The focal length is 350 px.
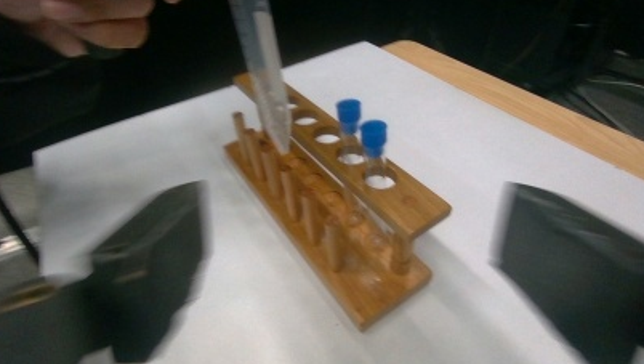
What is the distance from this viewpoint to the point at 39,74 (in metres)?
0.273

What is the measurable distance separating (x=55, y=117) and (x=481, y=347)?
15.56 inches

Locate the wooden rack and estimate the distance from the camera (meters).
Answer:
[414, 206], 0.210 meters

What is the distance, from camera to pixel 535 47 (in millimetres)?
1332

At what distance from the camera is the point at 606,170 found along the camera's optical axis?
0.342m

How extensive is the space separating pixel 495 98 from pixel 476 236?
26.9 centimetres

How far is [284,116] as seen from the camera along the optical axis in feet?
0.600

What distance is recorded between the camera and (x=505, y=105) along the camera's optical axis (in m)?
0.470

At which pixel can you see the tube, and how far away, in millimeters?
(261, 61), 165 millimeters

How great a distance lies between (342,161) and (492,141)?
0.218m

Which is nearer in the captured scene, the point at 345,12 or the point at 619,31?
the point at 345,12

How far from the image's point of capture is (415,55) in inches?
23.36

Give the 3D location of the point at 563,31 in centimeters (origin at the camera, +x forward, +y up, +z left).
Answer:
(130.2, 56.3, -90.1)

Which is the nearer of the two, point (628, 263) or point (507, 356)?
point (628, 263)

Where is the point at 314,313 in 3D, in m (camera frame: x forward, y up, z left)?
(0.253, -0.095, 0.005)

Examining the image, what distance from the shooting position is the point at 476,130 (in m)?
0.400

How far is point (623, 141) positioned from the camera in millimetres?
402

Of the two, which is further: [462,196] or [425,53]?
[425,53]

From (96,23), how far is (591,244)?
0.813 feet
